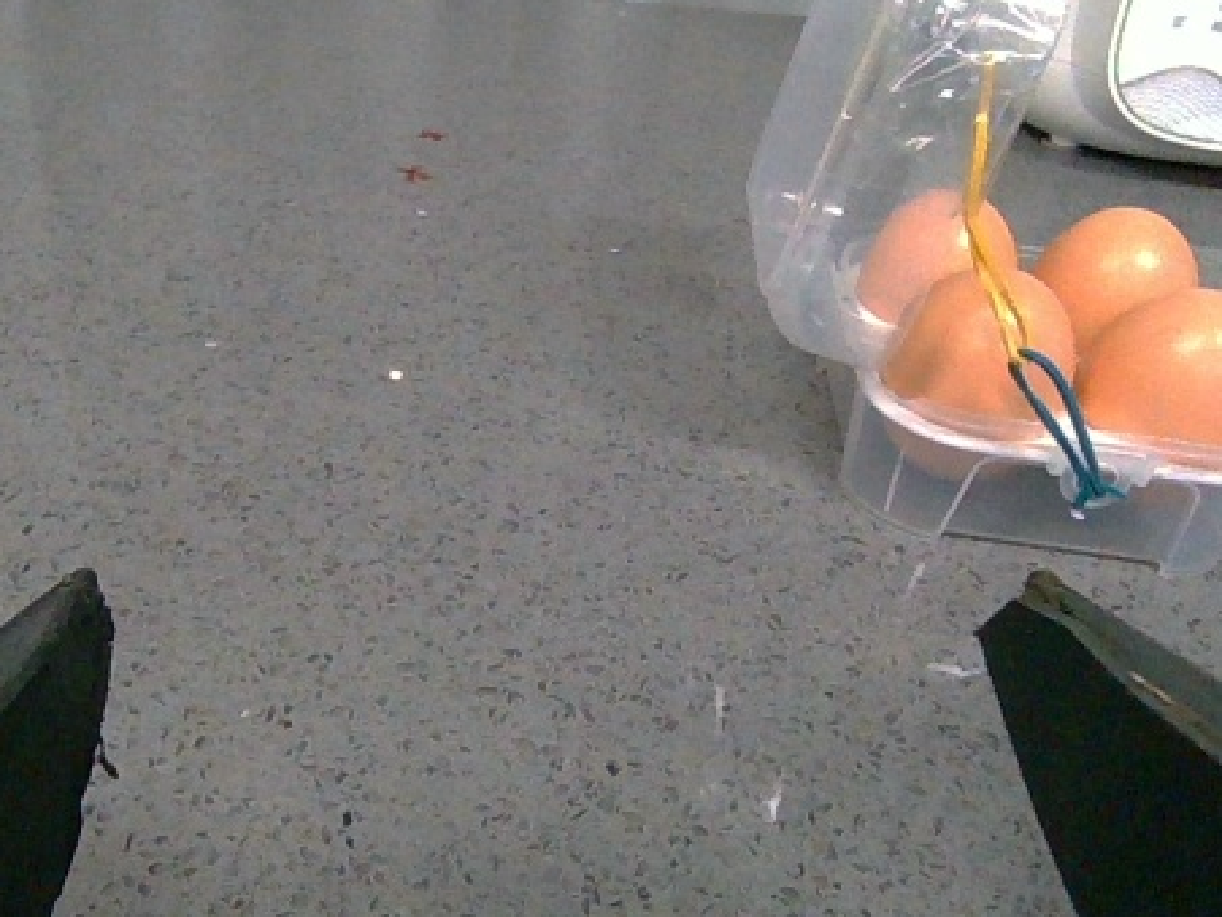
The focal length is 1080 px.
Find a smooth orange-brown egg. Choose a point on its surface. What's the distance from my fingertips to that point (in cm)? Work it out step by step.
Where the fingertips would meet: at (547, 611), depth: about 10.2 cm
Smooth orange-brown egg: at (1190, 369), depth: about 24.3 cm
Forward = object depth - fingertip depth = 24.3 - 10.2 = 14.1 cm
Right of the fingertips: about 15.9 cm
Down from the fingertips: about -2.5 cm
Straight-line distance = sqrt(forward^2 + right^2 + down^2) = sqrt(14.1^2 + 15.9^2 + (-2.5)^2) = 21.4 cm
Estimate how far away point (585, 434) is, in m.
0.298
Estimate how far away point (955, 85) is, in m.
0.233
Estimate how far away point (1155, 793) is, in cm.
8.0
